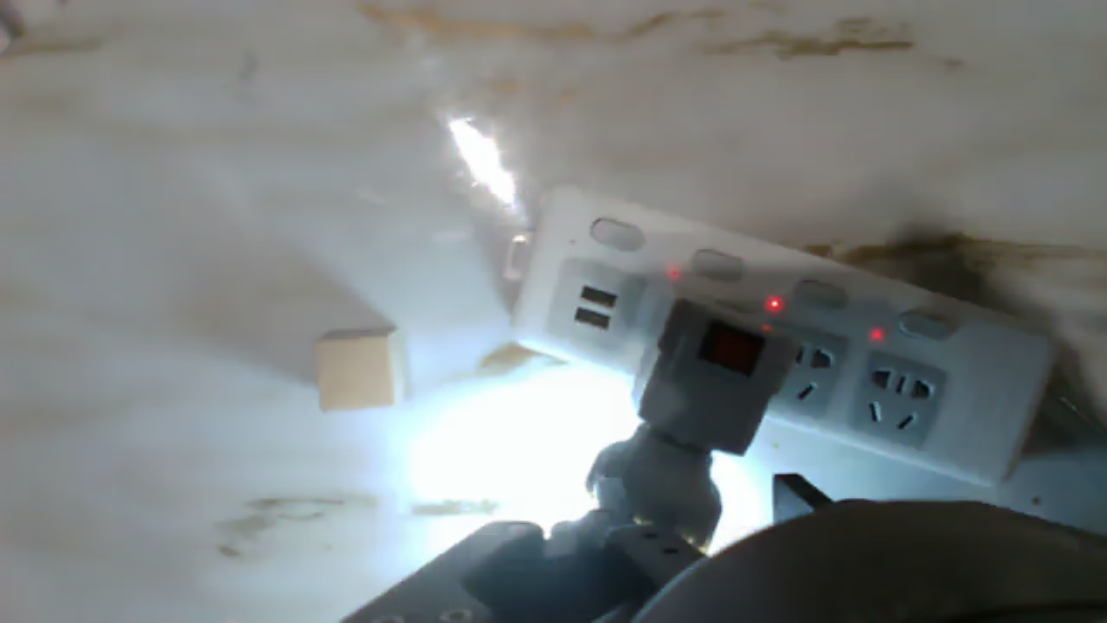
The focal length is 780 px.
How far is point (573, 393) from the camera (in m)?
0.350
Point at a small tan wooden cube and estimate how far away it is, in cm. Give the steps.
Position in the image: (358, 355)
Opposite edges: (316, 371), (403, 368)
Apparent span = sqrt((403 - 316)**2 + (371 - 368)**2) = 87 px
Actual span ~ 3.8 cm
Depth = focal length * actual span / apparent span = 780 * 3.8 / 87 = 34.1 cm
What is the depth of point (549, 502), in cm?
35.4
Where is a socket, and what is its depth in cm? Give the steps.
Position in the image: (902, 386)
Opposite edges: (887, 438), (909, 360)
Apparent span = sqrt((909 - 887)**2 + (438 - 360)**2) = 81 px
Actual span ~ 3.0 cm
Depth = focal length * actual span / apparent span = 780 * 3.0 / 81 = 28.9 cm
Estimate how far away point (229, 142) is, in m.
0.342
